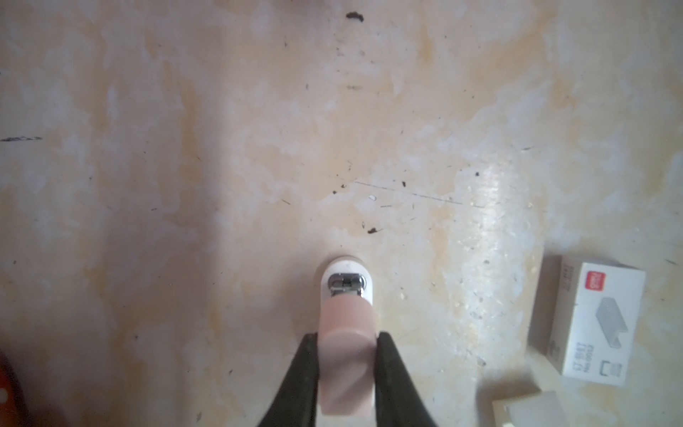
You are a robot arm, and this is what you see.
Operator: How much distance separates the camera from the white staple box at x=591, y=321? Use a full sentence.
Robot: In camera coordinates, the white staple box at x=591, y=321 has a depth of 11.6 centimetres.
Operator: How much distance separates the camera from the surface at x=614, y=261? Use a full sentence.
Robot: In camera coordinates, the surface at x=614, y=261 has a depth of 12.8 centimetres.
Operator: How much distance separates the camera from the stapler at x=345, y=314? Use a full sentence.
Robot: In camera coordinates, the stapler at x=345, y=314 has a depth of 9.0 centimetres.
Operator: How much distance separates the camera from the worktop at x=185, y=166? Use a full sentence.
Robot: In camera coordinates, the worktop at x=185, y=166 has a depth of 13.3 centimetres.
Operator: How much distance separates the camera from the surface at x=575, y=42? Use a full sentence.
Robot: In camera coordinates, the surface at x=575, y=42 has a depth of 12.1 centimetres.
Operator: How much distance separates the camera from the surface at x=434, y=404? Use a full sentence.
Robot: In camera coordinates, the surface at x=434, y=404 has a depth of 13.8 centimetres.
